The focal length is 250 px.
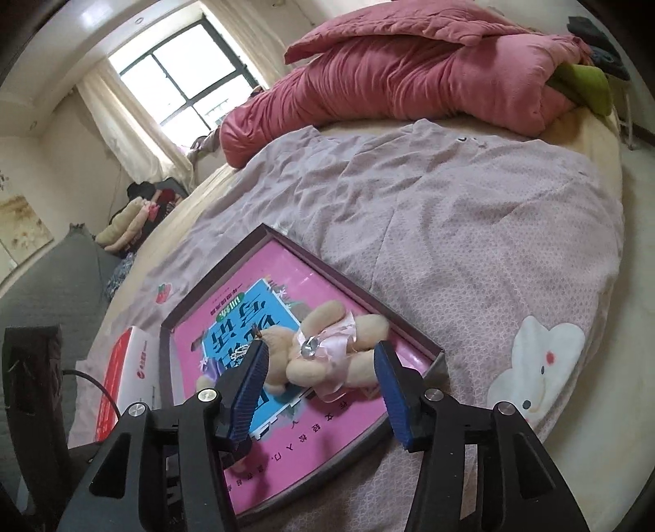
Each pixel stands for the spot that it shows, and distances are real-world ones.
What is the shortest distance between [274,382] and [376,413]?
0.250ft

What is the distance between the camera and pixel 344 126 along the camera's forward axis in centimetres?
65.1

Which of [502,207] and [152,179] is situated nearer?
[502,207]

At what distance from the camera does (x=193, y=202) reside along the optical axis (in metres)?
1.184

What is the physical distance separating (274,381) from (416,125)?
1.285 ft

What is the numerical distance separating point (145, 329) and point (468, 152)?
2.143ft

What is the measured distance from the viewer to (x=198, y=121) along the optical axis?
8.721 ft

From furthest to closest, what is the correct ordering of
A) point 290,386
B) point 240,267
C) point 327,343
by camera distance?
point 240,267
point 290,386
point 327,343

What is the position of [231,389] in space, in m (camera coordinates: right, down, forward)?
(-0.033, 0.039, 0.080)

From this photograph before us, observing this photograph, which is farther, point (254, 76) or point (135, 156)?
point (254, 76)

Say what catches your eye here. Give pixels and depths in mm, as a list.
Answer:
- pink-dressed bear (324,351): 155 mm

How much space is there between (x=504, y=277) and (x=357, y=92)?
545mm

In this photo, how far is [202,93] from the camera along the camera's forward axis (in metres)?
2.495

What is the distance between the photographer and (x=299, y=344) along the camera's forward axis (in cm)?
17.6

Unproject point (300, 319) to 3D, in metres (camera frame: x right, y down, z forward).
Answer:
(-0.021, 0.036, 0.230)

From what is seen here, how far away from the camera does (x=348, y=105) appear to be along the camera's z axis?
21.48 inches

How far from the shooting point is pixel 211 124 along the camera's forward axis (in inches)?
109.54

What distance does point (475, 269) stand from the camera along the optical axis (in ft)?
0.547
